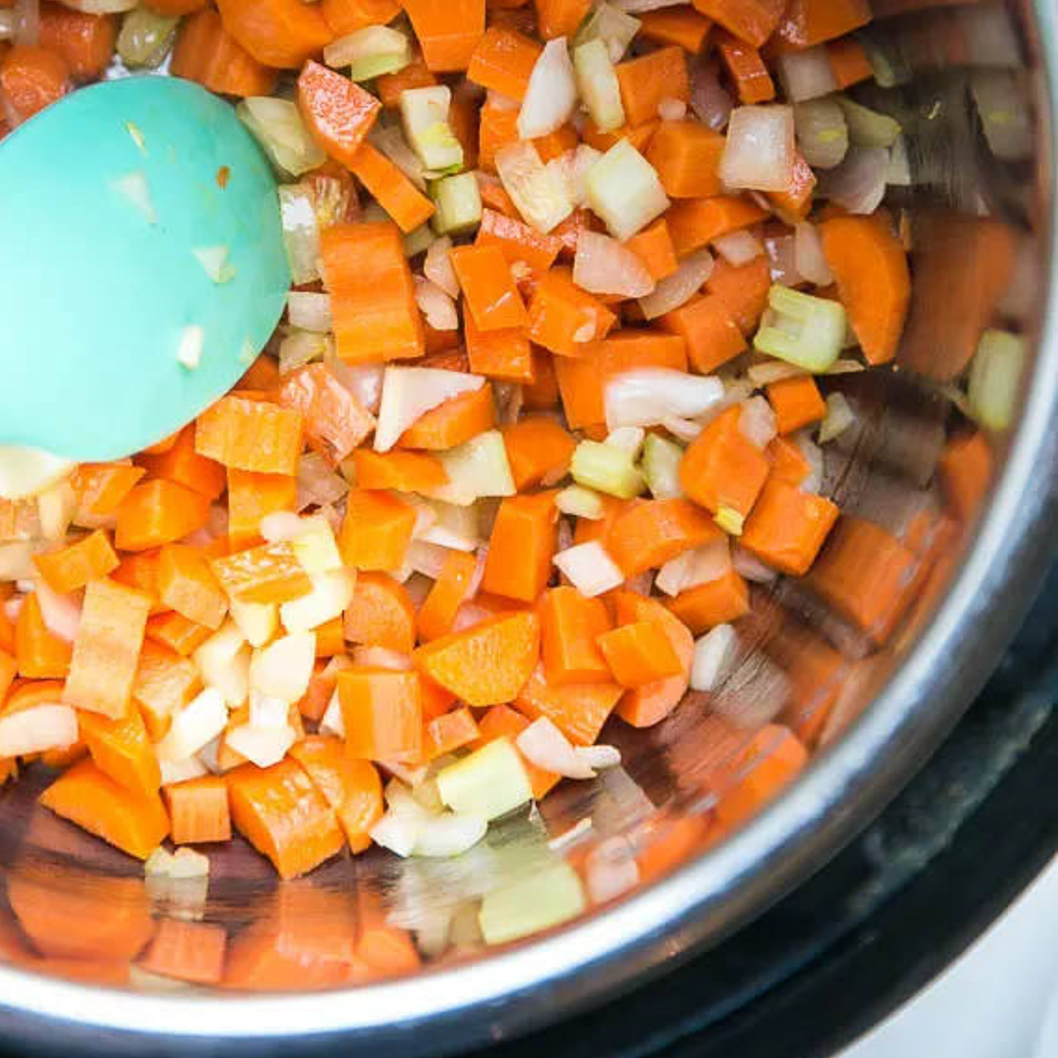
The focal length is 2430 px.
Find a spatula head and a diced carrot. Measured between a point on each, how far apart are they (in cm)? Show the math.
Spatula head: pixel (106, 270), depth: about 39.0 cm
Diced carrot: pixel (869, 279), depth: about 39.1 cm
Difference across the image: about 12.3 cm
Depth difference = 39.1 - 39.0 = 0.1 cm
Straight-line distance = sqrt(difference across the image^2 + depth difference^2) = sqrt(12.3^2 + 0.1^2) = 12.3 cm
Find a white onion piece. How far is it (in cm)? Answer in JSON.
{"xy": [661, 396], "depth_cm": 40.5}
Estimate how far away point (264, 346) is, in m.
0.416
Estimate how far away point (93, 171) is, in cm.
39.1
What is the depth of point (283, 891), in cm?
38.6
